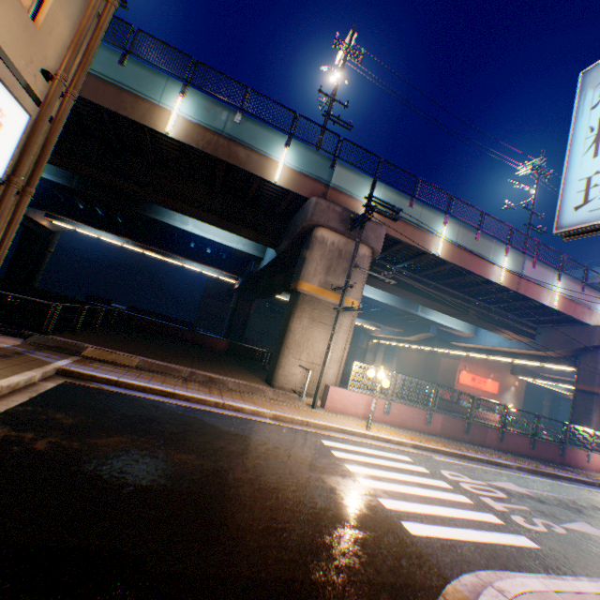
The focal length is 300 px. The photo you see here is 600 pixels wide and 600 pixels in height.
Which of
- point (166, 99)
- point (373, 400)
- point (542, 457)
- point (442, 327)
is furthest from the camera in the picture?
point (442, 327)

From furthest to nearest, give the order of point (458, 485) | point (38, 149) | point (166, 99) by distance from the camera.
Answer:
point (166, 99) → point (458, 485) → point (38, 149)

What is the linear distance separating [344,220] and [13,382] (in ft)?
42.4

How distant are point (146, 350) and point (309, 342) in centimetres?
728

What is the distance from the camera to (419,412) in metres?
13.8

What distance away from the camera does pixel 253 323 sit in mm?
54906

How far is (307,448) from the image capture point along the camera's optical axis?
7.77m

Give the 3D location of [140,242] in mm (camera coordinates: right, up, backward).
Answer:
(-16700, 6024, -31344)

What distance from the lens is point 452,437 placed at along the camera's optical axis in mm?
14312

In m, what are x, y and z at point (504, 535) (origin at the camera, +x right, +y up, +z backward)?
(4.10, -4.72, -6.01)

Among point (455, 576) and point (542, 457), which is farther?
point (542, 457)

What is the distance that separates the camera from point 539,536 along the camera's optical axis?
21.2 feet

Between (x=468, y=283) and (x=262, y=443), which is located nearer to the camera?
(x=262, y=443)

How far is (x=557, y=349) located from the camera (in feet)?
74.0

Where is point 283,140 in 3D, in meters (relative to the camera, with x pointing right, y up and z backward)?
(-0.80, 7.81, -14.66)

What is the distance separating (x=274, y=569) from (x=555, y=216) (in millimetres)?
6984

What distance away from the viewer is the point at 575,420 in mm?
20781

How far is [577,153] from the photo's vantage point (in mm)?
5414

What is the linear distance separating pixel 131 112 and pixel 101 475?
1401 centimetres

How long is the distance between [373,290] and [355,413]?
15.0 m

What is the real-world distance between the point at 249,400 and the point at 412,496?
559cm

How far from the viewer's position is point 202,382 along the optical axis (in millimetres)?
10664

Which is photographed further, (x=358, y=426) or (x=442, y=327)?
(x=442, y=327)
